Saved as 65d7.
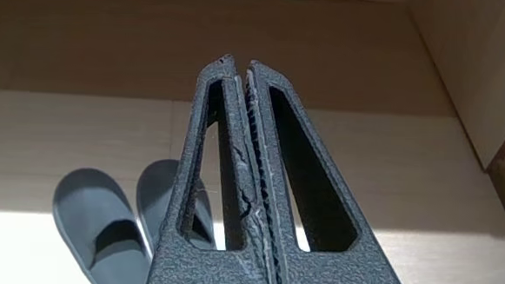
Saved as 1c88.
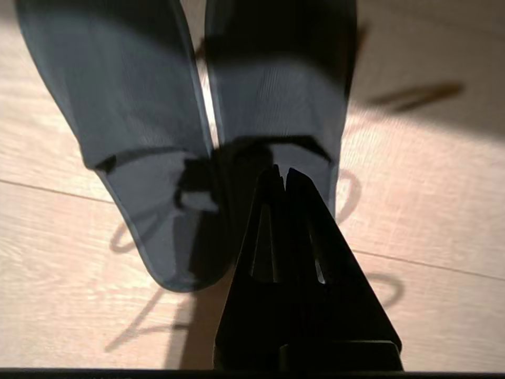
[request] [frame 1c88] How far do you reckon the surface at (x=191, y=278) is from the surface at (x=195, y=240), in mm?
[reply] approximately 36 millimeters
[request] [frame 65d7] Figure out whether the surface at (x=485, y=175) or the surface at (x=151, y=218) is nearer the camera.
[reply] the surface at (x=151, y=218)
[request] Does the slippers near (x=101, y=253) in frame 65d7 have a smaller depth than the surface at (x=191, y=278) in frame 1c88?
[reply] nope
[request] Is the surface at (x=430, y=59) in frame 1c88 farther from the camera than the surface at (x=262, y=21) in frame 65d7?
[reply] nope
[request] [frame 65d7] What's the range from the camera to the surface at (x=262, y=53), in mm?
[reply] approximately 1130 millimeters
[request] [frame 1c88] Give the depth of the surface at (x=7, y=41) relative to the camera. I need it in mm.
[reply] approximately 248 millimeters
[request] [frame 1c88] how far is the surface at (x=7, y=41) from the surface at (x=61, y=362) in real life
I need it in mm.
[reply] approximately 283 millimeters
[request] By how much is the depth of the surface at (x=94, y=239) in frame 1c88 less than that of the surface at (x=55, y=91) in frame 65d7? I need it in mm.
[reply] 728 millimeters
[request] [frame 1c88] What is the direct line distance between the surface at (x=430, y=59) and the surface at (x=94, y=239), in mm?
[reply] approximately 312 millimeters
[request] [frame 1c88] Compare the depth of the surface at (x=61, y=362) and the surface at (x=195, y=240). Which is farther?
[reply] the surface at (x=61, y=362)
